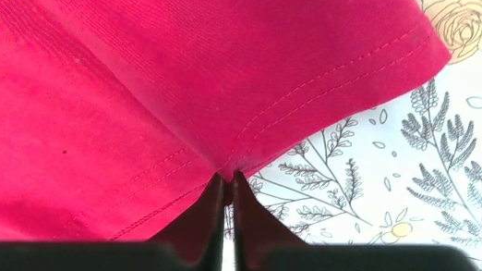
How far must you still advance to be level with the stitched hem near (323, 87)? Use mm. Roughly is fine.

19 mm

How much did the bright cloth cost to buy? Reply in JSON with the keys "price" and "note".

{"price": null, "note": "The photo can't show what the cloth cost."}

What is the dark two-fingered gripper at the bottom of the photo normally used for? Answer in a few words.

Grasping and holding things

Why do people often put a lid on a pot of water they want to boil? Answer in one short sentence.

A lid traps heat, so the water boils sooner.

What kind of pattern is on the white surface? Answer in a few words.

Leafy sprigs and flowers

